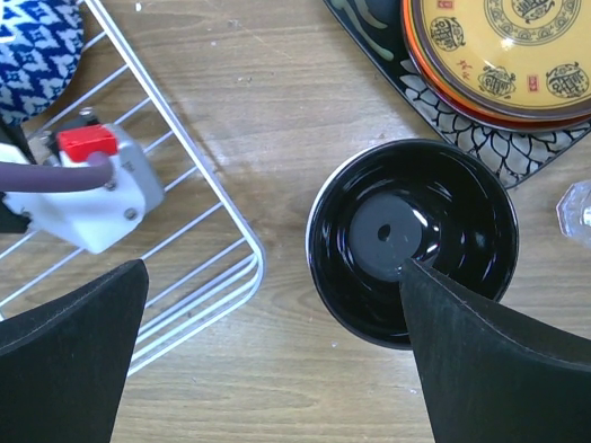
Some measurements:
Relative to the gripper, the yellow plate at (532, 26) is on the right.
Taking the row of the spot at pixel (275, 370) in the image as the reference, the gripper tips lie above it.
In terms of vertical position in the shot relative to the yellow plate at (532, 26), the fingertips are further down.
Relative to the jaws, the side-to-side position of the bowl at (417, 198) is 8.6 cm to the right.
